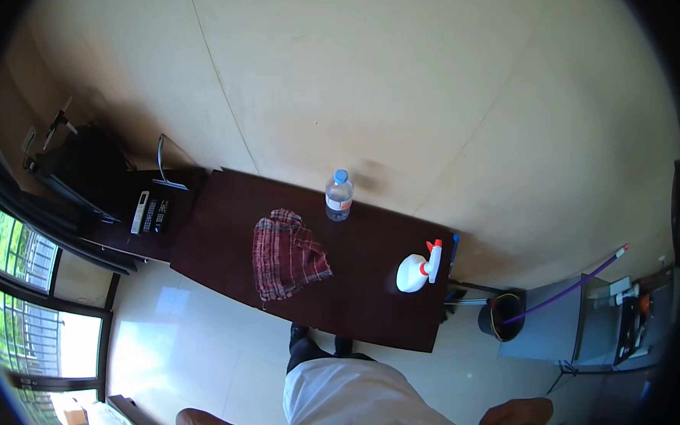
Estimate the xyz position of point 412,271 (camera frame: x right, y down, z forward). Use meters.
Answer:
(0.178, 0.145, 0.552)

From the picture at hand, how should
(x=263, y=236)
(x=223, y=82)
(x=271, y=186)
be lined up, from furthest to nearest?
(x=271, y=186)
(x=263, y=236)
(x=223, y=82)

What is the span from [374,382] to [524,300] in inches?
54.73

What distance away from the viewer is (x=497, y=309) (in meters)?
1.160

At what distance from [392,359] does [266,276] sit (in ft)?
3.114

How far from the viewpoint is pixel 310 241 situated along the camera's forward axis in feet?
2.206

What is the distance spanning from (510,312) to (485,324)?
0.629 ft

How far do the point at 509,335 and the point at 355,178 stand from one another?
1482 millimetres

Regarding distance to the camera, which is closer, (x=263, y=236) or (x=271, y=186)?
(x=263, y=236)

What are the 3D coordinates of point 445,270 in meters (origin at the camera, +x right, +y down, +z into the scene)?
(0.336, 0.183, 0.686)

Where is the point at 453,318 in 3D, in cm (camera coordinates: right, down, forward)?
(73.3, 67.0, 128.1)

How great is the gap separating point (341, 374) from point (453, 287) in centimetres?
121.2

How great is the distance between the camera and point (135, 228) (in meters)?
0.698

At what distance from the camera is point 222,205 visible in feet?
2.476

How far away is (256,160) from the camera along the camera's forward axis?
695 millimetres

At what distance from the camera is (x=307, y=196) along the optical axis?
0.829 meters

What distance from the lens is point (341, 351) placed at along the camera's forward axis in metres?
1.159

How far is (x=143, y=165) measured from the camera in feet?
2.777

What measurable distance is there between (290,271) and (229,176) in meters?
0.433

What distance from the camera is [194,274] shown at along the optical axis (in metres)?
0.629

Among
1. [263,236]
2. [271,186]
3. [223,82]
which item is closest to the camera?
[223,82]
